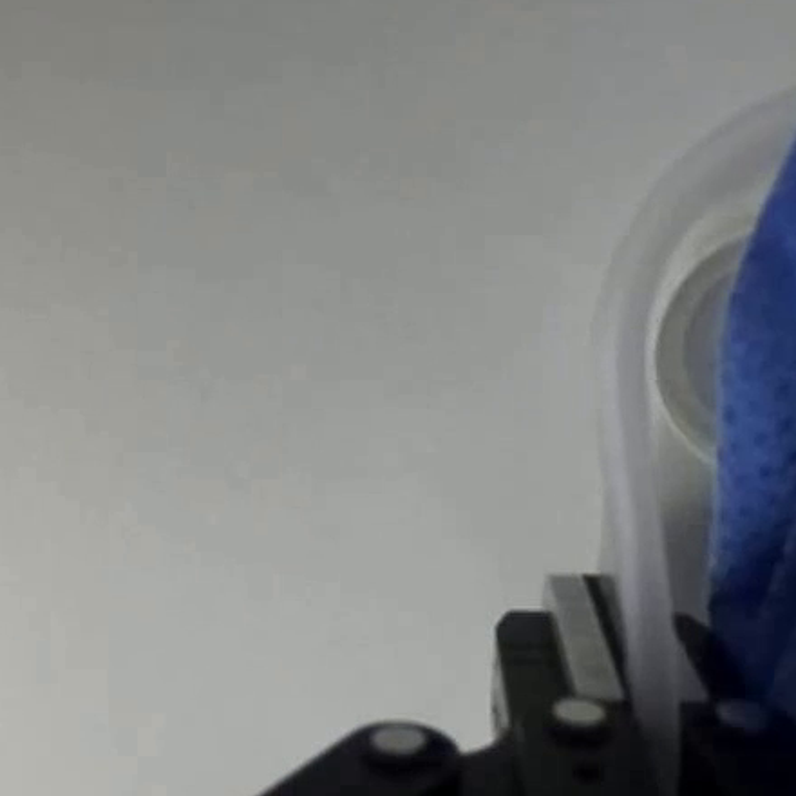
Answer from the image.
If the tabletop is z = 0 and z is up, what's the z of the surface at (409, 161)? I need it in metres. 0.000
